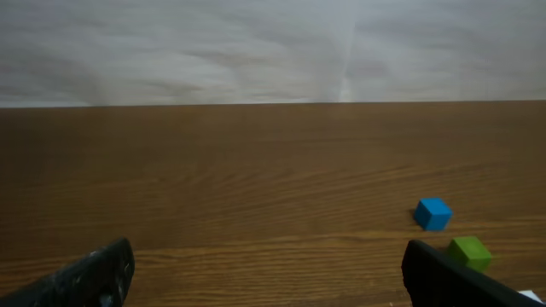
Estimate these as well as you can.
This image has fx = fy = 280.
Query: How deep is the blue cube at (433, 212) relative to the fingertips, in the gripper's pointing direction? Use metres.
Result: Approx. 0.192 m.
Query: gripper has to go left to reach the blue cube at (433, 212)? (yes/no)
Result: No
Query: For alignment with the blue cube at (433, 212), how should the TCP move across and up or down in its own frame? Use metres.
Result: 0.179 m right, 0.126 m down.
